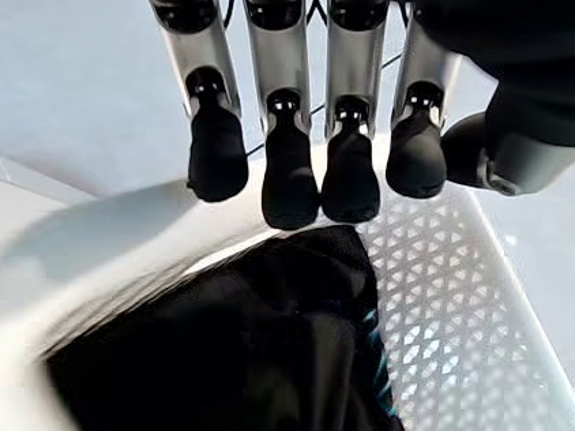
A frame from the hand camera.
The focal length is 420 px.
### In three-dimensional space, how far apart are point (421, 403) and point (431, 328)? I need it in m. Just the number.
0.050

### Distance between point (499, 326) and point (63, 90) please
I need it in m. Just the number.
0.721

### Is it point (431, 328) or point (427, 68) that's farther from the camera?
point (431, 328)

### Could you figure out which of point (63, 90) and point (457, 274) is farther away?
point (63, 90)

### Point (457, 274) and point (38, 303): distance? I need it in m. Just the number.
0.228

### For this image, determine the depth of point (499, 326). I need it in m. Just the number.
0.261

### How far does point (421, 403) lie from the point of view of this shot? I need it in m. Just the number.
0.277

